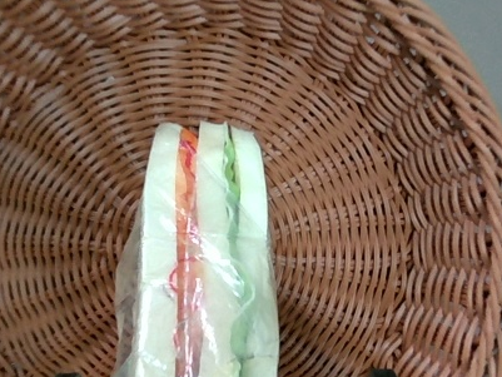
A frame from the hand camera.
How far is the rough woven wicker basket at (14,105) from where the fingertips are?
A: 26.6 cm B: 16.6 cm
B
